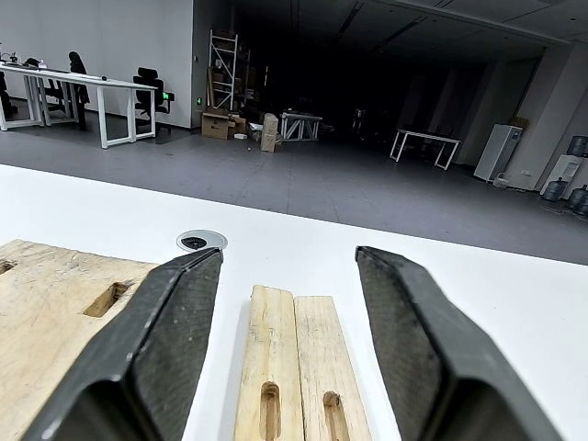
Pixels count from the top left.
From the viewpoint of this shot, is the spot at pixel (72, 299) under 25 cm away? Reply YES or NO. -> YES.
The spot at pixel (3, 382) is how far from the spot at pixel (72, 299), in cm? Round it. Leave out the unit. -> 7
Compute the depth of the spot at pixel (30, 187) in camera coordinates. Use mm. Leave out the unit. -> 389
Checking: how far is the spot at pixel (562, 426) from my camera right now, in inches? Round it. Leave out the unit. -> 8
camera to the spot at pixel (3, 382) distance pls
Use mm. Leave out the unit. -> 135
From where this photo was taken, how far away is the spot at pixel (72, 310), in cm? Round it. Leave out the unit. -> 18
